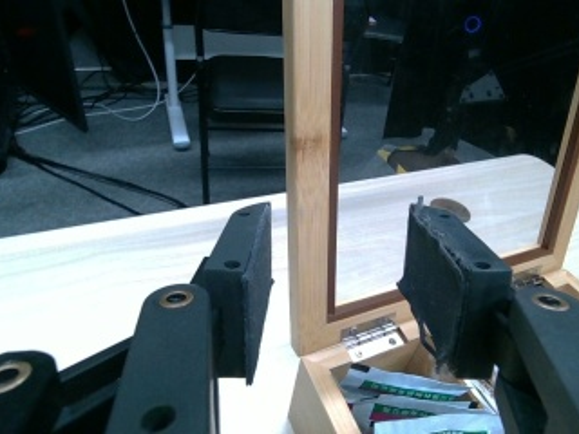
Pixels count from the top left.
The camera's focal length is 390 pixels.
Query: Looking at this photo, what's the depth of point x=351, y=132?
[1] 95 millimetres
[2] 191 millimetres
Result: [2]
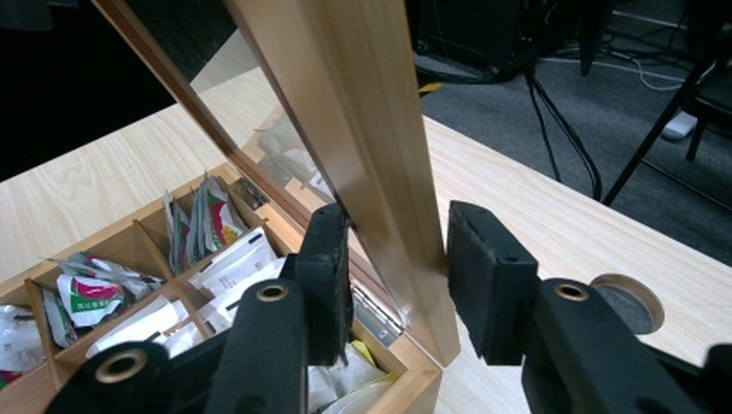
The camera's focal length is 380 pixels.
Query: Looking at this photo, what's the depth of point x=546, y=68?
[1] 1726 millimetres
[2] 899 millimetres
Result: [1]
